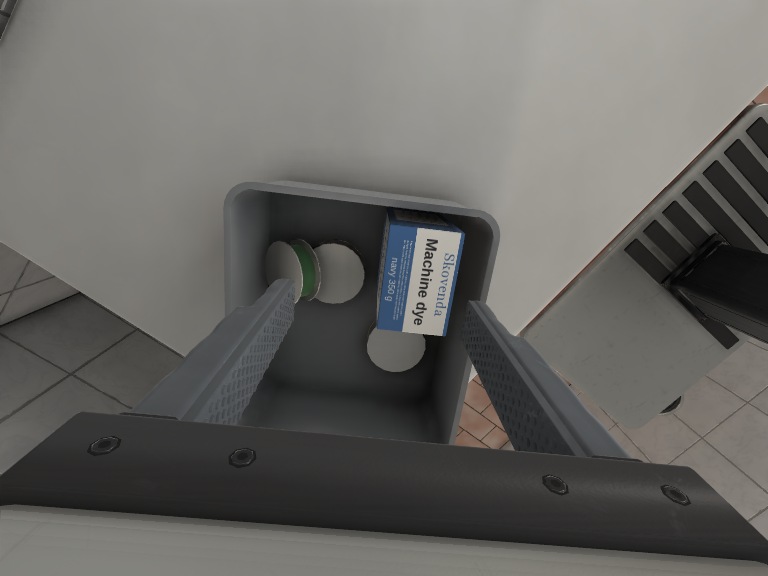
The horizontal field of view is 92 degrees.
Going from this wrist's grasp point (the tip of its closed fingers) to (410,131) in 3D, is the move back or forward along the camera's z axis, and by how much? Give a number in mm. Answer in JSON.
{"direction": "forward", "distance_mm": 182}

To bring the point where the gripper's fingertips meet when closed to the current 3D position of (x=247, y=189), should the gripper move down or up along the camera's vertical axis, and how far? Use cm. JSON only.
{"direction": "up", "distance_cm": 9.0}

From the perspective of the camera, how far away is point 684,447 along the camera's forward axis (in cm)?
103.3

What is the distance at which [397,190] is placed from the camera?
40.8cm

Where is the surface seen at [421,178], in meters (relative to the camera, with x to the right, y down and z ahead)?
(0.041, -0.120, 0.405)

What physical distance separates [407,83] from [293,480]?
0.396 m

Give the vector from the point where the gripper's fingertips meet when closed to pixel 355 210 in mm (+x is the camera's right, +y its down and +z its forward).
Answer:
(-30, -99, 204)

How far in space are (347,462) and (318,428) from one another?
36.9cm

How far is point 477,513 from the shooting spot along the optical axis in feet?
0.203

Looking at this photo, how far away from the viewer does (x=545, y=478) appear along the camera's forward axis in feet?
0.232

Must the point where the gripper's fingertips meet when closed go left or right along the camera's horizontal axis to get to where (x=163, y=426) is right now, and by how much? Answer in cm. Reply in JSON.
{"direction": "left", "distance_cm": 4.1}

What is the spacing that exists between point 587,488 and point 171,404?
0.095 meters

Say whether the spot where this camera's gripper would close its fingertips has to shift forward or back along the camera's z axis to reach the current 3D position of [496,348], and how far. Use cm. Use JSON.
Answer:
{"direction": "back", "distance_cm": 5.3}

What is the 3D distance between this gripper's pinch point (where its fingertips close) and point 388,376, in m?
0.290

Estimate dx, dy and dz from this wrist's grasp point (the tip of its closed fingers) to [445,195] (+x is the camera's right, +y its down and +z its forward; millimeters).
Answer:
(71, -116, 203)

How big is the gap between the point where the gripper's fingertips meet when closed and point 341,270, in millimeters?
207

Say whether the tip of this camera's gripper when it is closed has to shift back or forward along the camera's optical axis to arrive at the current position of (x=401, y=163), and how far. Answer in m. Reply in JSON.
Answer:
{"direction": "forward", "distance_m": 0.192}

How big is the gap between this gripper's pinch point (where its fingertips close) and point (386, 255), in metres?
0.095

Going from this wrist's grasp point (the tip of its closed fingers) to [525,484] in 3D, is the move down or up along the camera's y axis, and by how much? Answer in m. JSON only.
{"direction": "down", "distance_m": 0.024}

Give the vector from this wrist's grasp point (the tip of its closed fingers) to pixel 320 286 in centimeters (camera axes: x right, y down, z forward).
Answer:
(-6.9, -1.4, 20.5)
